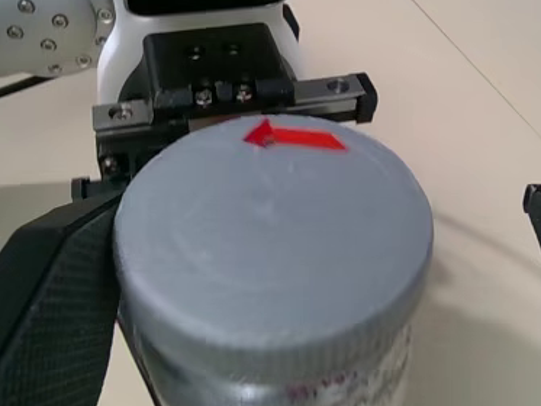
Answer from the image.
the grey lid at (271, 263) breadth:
4.6 cm.
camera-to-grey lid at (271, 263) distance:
7.8 cm.
